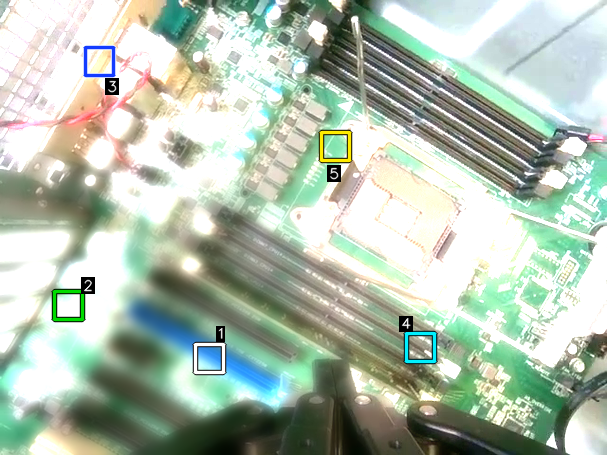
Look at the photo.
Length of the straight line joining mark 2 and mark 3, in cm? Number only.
12.9
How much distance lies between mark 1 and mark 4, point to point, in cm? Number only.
11.4
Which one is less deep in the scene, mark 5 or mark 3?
mark 3
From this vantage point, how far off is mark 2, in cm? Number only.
20.3
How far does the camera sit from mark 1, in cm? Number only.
19.7
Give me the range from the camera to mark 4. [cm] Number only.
20.7
